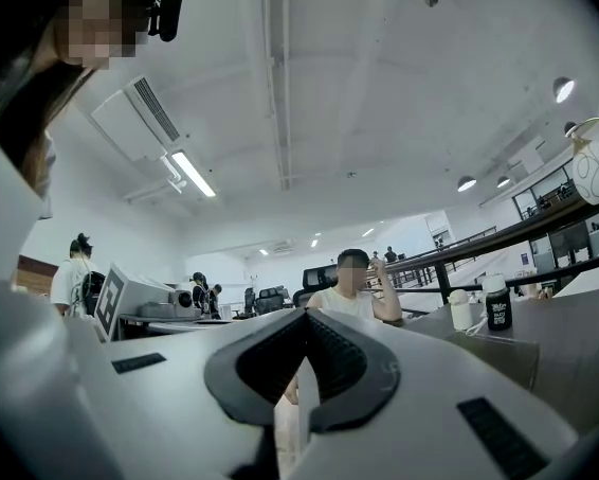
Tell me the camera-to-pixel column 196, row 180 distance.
7.5 feet

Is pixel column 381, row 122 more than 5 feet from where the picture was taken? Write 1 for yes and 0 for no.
1

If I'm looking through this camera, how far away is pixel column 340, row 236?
14.8 feet

